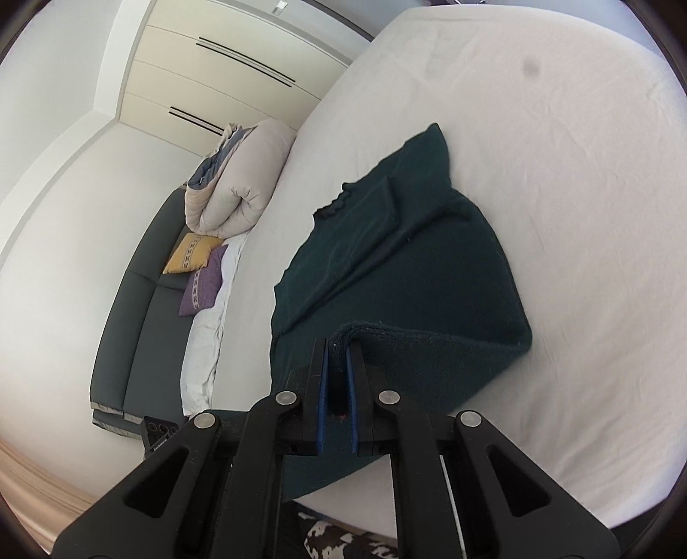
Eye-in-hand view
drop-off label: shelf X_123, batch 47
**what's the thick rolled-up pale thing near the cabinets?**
It looks like a rolled-up duvet or quilt.

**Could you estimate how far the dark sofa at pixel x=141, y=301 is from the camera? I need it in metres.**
Approx. 1.41 m.

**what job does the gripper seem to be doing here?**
It seems to be folding a dark green garment.

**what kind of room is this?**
It looks like a bedroom.

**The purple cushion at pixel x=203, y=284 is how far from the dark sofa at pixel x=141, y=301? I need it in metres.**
Approx. 0.54 m.

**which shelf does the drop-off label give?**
The label gives shelf X_123.

